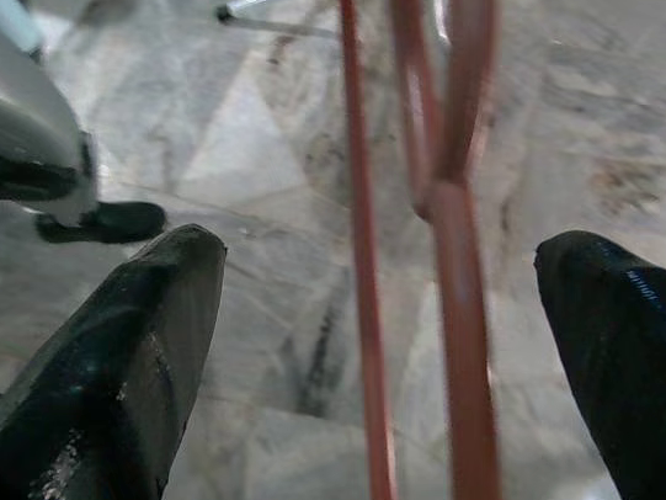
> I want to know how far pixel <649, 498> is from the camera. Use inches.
About 2.7 in from the camera.
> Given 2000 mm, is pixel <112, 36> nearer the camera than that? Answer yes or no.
yes
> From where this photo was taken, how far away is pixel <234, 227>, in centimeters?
Estimated at 83.0 cm.
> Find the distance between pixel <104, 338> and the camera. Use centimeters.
Somewhere near 6.2 cm.
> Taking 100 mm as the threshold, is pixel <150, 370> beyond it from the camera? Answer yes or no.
no
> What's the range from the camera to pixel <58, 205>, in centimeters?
52.8 cm from the camera.
